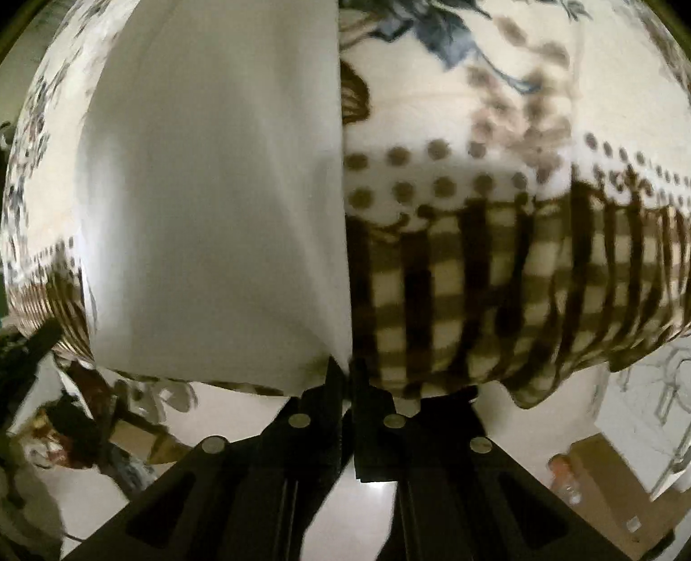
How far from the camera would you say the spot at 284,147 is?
I'd say 9.0 centimetres.
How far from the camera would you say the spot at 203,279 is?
I'd say 10.9 centimetres.
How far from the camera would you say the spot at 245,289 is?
I'd say 10.8 centimetres.
